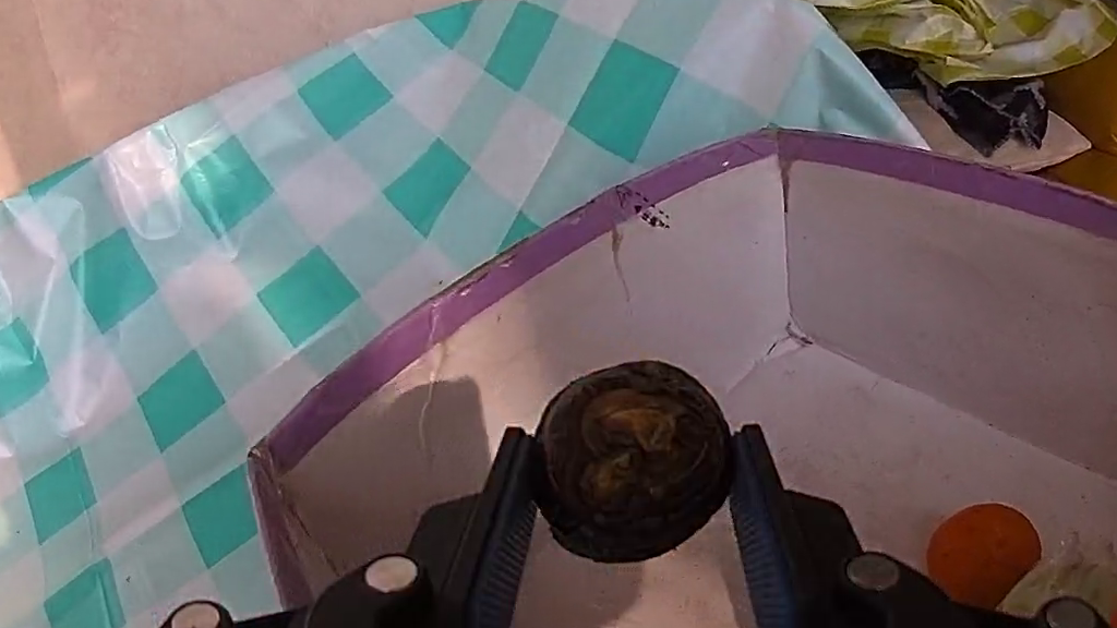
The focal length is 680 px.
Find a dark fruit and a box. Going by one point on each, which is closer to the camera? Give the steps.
Dark fruit: pixel (635, 462), depth ≈ 10.7 cm
Box: pixel (1055, 209), depth ≈ 20.9 cm
Depths: 10.7 < 20.9
Closer: dark fruit
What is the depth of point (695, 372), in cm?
29.8
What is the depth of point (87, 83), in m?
0.717
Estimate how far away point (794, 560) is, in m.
0.082
